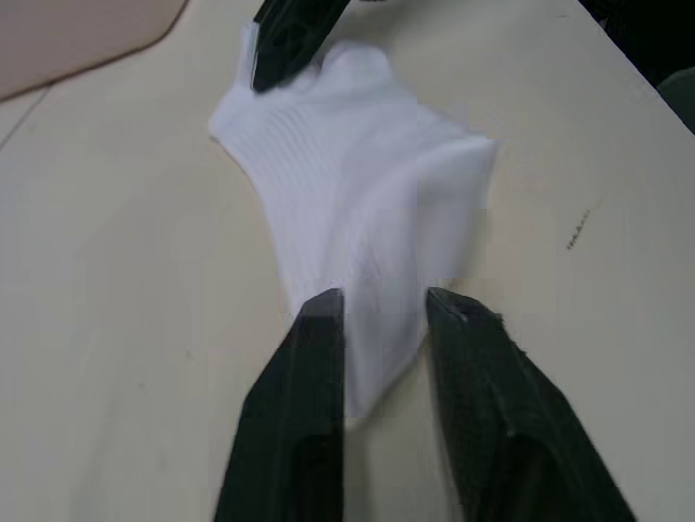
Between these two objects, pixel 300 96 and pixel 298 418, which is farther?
pixel 300 96

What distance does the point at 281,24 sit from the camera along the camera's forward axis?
199mm

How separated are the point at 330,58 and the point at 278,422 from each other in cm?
19.5

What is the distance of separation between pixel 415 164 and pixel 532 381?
0.227ft

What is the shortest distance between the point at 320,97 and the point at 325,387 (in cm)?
15.8

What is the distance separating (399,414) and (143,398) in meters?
0.091

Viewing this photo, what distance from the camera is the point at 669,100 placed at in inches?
5.91

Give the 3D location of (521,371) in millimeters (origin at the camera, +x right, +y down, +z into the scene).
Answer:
(27, 17, 66)

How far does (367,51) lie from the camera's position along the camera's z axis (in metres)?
0.210

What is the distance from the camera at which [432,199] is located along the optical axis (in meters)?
0.114

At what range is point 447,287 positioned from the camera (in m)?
0.109

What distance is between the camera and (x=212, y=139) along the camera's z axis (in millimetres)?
234

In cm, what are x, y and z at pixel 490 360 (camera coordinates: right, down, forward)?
(2.3, 1.6, 6.8)

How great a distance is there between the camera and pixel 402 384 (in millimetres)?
96

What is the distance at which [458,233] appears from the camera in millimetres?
117

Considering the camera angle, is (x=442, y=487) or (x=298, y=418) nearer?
(x=298, y=418)

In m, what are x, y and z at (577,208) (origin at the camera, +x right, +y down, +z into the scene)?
(0.071, -0.015, 0.131)

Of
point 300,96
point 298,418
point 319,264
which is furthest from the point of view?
point 300,96

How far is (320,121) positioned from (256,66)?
57 millimetres

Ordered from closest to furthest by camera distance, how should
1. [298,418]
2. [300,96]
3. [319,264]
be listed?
[298,418]
[319,264]
[300,96]

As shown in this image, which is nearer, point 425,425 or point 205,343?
point 425,425

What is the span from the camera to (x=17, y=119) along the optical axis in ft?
1.201

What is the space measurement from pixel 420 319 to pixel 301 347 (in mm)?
36
